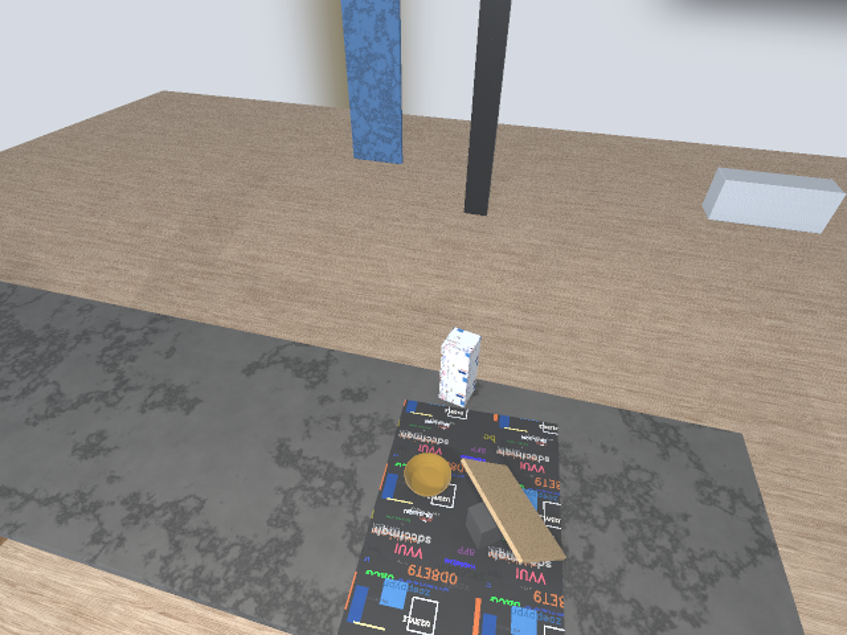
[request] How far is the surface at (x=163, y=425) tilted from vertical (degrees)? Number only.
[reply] 90
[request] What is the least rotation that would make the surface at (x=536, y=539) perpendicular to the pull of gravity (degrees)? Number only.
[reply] 40
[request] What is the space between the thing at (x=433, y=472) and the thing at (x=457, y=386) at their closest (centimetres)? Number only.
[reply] 14.4
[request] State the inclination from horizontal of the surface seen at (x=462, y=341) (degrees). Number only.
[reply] 0
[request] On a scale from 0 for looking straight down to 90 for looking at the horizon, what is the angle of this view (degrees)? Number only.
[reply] 50
